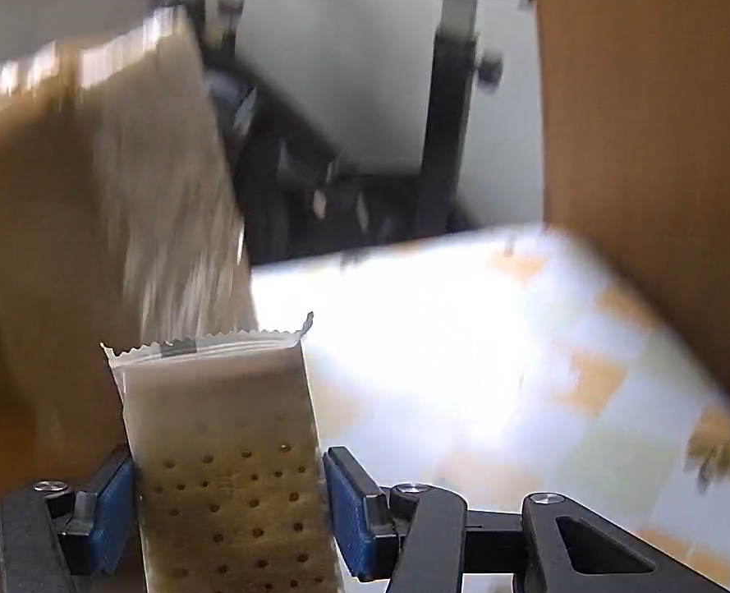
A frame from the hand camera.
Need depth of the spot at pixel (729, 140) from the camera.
The spot at pixel (729, 140) sits about 45.6 centimeters away.
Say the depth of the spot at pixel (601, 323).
Roughly 41.4 centimeters from the viewpoint.
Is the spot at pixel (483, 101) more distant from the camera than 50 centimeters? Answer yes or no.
yes
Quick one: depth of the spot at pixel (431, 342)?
It's about 41.5 centimeters away.
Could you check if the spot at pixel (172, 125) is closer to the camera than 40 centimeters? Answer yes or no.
yes
